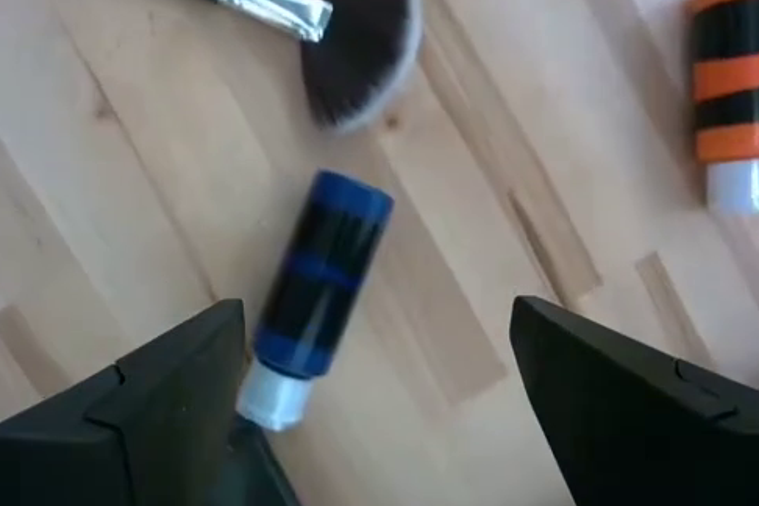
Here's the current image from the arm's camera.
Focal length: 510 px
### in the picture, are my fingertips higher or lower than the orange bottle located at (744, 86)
Lower

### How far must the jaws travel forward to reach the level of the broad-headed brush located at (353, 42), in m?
Around 0.127 meters

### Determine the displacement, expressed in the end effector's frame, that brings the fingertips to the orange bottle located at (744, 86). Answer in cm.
15.0 centimeters right, 4.2 centimeters up, 11.5 centimeters forward

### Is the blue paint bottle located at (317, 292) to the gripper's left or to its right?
Left

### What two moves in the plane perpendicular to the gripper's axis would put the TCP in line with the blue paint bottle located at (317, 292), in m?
0.020 meters left, 0.029 meters down

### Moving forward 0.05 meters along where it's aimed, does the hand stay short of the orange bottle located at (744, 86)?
Yep

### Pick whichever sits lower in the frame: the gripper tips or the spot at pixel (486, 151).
The gripper tips

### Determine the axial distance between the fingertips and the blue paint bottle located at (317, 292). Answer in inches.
Around 2.9 inches

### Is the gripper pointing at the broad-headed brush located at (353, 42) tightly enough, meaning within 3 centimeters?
Nope

